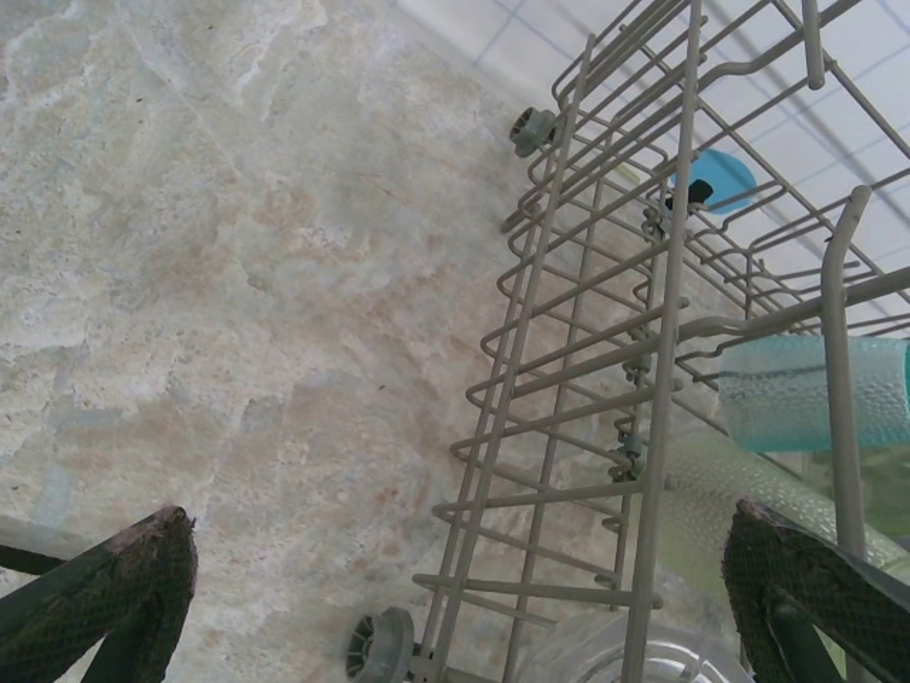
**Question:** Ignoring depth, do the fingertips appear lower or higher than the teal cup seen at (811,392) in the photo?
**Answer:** Lower.

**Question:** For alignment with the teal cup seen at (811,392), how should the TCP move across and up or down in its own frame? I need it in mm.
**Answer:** Right by 204 millimetres, down by 97 millimetres.

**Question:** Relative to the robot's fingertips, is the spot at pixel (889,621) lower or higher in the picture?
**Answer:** Lower.

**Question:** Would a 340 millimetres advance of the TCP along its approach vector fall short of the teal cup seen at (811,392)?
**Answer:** No.

